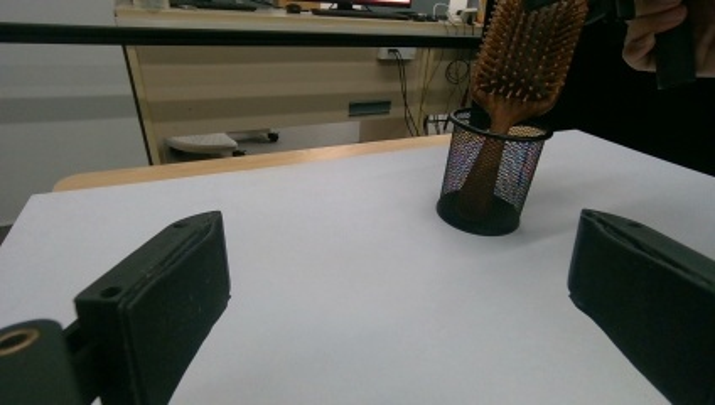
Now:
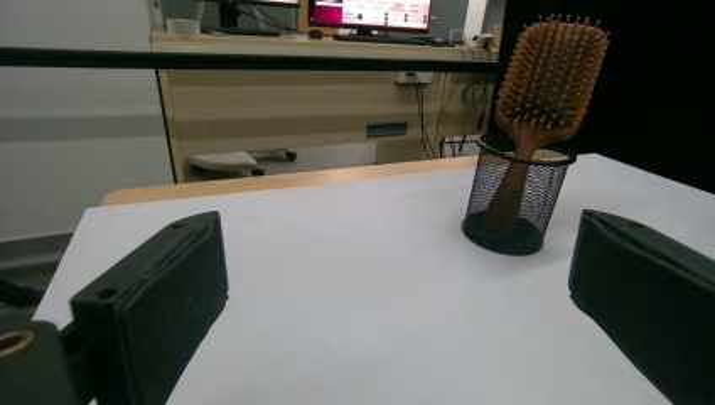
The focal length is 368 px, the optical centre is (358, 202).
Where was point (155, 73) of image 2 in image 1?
[123, 50]
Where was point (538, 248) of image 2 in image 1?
[514, 228]
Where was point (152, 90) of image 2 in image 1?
[121, 69]
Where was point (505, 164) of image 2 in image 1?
[479, 140]
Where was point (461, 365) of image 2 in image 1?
[427, 353]
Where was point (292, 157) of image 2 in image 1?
[274, 138]
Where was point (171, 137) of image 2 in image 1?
[143, 119]
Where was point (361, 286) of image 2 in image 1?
[327, 271]
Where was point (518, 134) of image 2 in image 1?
[494, 108]
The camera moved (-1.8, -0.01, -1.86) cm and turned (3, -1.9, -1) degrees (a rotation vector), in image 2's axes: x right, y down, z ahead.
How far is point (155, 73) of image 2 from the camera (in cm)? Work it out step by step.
Match in image 1: (123, 50)
Lens distortion: small
Without the rotation = (123, 50) rotated by (-3, 1.9, 1) degrees = (147, 71)
Shift in x = 147 − 155 = -8 px, too small to triangulate
Depth ≈ 121.1 cm
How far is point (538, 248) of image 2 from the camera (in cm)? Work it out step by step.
Match in image 1: (514, 228)
Lens distortion: small
Without the rotation = (514, 228) rotated by (-3, 1.9, 1) degrees = (529, 251)
Shift in x = 529 − 538 = -9 px, too small to triangulate
Depth ≈ 36.2 cm
